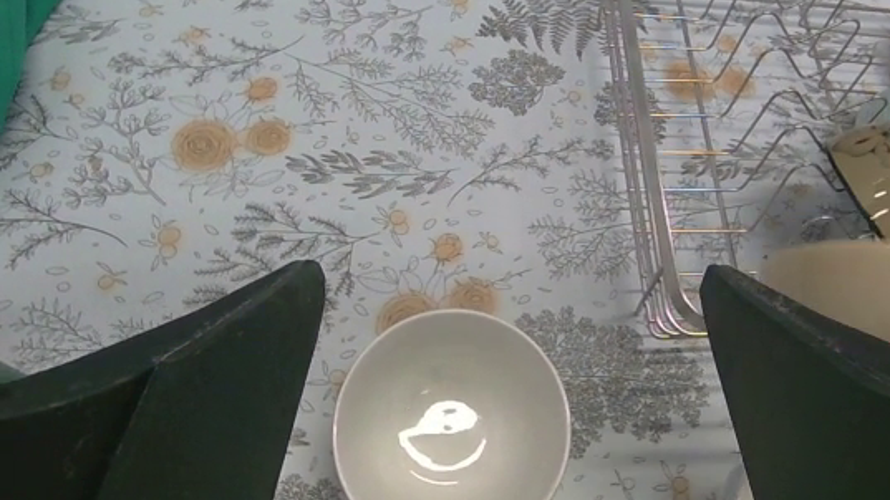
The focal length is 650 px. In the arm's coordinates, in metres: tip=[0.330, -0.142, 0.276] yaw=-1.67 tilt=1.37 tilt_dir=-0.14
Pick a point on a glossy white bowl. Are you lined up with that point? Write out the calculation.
Glossy white bowl: pixel (451, 434)
Spot straight below the gripper: (430, 439)
Error right in the picture ~ 0.013 m
Error up in the picture ~ 0.002 m
Picture right, in the arm's axes = (cos(yaw), sin(yaw)) = (cos(-1.67), sin(-1.67)) = (-0.099, -0.995)
Picture up, in the arm's axes = (-sin(yaw), cos(yaw)) = (0.995, -0.099)
Move = error right * picture right + error up * picture up = 0.013 * (-0.099, -0.995) + 0.002 * (0.995, -0.099) = (0.001, -0.013) m
Target = tip + move = (0.330, -0.142) + (0.001, -0.013) = (0.331, -0.155) m
Length of the move = sqrt(0.001**2 + (-0.013)**2) = 0.013 m
Lined up (within 0.02 m)? 0.013 < 0.02, so yes
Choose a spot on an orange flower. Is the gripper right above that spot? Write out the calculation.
Orange flower: pixel (204, 144)
Spot straight below the gripper: (430, 439)
Error right in the picture ~ -0.159 m
Error up in the picture ~ 0.178 m
Picture right, in the arm's axes = (cos(yaw), sin(yaw)) = (cos(-1.67), sin(-1.67)) = (-0.099, -0.995)
Picture up, in the arm's axes = (-sin(yaw), cos(yaw)) = (0.995, -0.099)
Move = error right * picture right + error up * picture up = -0.159 * (-0.099, -0.995) + 0.178 * (0.995, -0.099) = (0.193, 0.141) m
Target = tip + move = (0.330, -0.142) + (0.193, 0.141) = (0.523, -0.001) m
Length of the move = sqrt(0.193**2 + 0.141**2) = 0.239 m
Lined up (within 0.02 m)? 0.239 >= 0.02, so no
